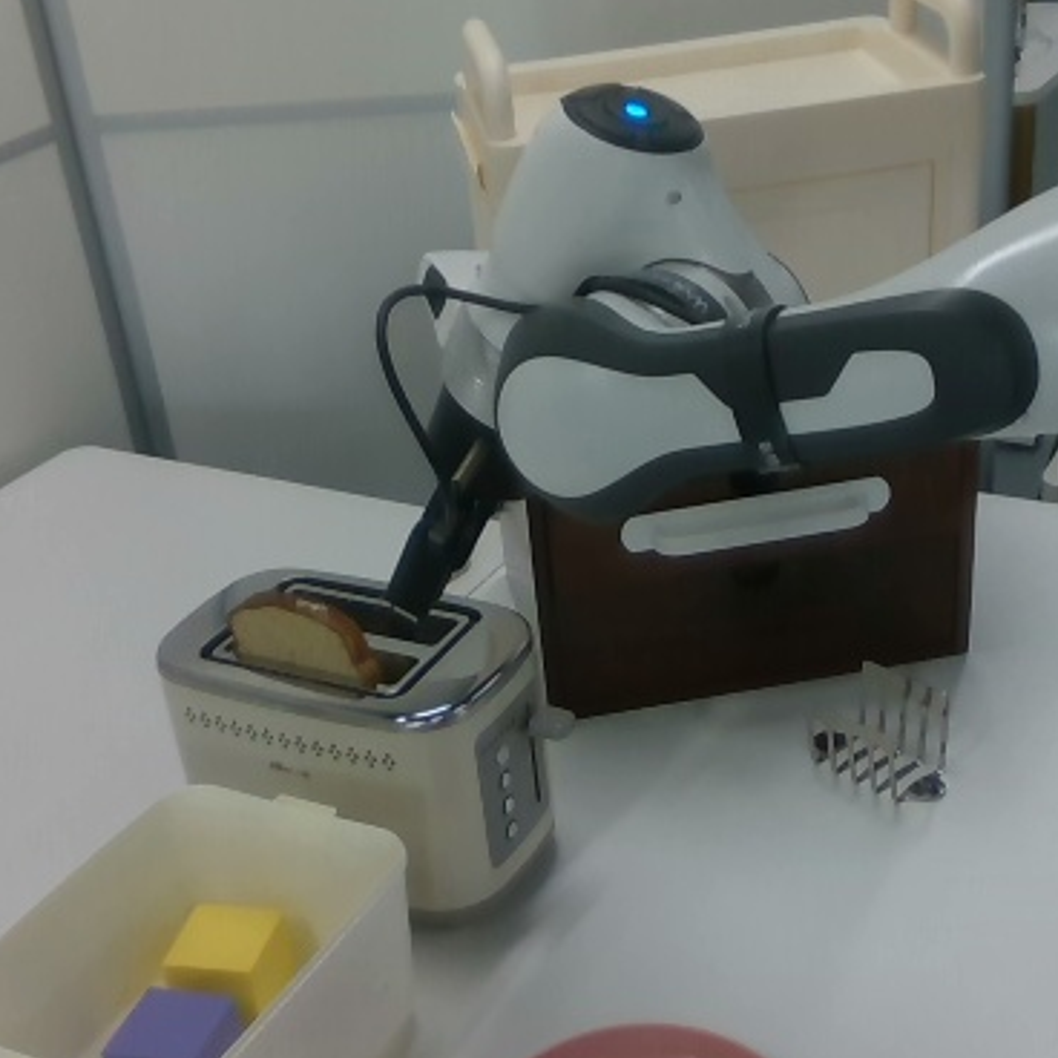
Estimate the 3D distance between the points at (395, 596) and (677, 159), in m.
0.30
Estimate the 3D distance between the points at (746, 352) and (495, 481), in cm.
26.7
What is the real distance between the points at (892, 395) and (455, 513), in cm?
34.6
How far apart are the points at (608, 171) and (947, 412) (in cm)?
22.1
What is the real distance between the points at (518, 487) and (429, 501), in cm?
6.2
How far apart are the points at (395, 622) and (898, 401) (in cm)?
41.7
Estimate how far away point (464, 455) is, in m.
0.96
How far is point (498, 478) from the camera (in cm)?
96.1
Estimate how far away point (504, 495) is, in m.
0.97
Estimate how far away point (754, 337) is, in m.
0.72
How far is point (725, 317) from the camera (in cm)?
80.9
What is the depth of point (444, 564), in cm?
96.8
